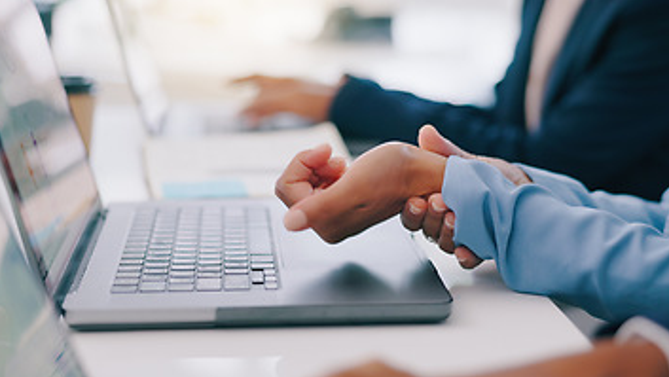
1. Estimate the camera's range to the laptop keyboard located at (x=198, y=251). Reply in plain English.
The camera is 37.1 inches from the laptop keyboard located at (x=198, y=251).
2. I want to know how far the spot at pixel (x=224, y=324) is from the camera. Reply in plain English.
33.5 inches from the camera.
3. How far is the spot at pixel (x=91, y=315) from where the picture was taken? Reply in plain English.
Approximately 33.1 inches.
4. How far from the camera would you say the spot at pixel (x=618, y=281) is? Reply in plain English.
Close to 36.6 inches.
5. distance camera the spot at pixel (x=4, y=302)
Reply in plain English.
About 30.8 inches.
6. What distance separates the spot at pixel (x=224, y=324) from the laptop keyboard located at (x=198, y=251)? Reply in plain English.
Just about 4.1 inches.
